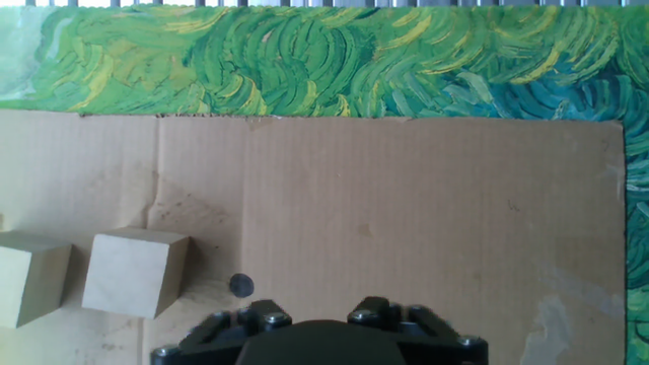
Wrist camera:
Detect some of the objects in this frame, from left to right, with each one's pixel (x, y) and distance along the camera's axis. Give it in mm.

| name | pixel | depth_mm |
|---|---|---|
| white wooden cube | [33, 269] | 365 |
| white wooden cube | [134, 272] | 359 |
| black round disc | [240, 285] | 419 |
| brown cardboard sheet | [511, 231] | 423 |

